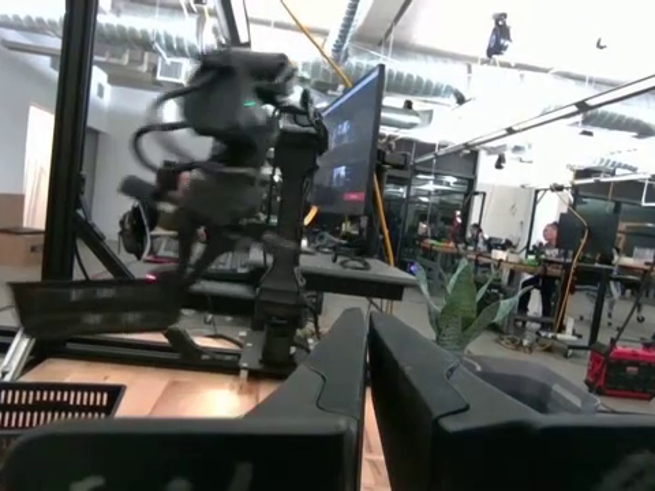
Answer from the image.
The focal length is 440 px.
The surface at <142, 32> closer than the surface at <624, 153>?
(A) Yes (B) No
(A) Yes
Give the depth of the surface at <483, 90> relative to the camera.
(A) 0.95 m (B) 2.06 m (C) 4.45 m
(C) 4.45 m
how far is it the surface at <575, 21> to the surface at <534, 154>
(A) 0.16 m (B) 0.34 m (C) 1.60 m (D) 0.74 m
(C) 1.60 m
Depth comparison between the surface at <534, 154> and the surface at <575, 21>: which is farther?
(A) the surface at <575, 21> (B) the surface at <534, 154>
(B) the surface at <534, 154>
Which is the closer of the two, the surface at <457, 119> or the surface at <4, 390>?
(A) the surface at <457, 119> (B) the surface at <4, 390>
(B) the surface at <4, 390>
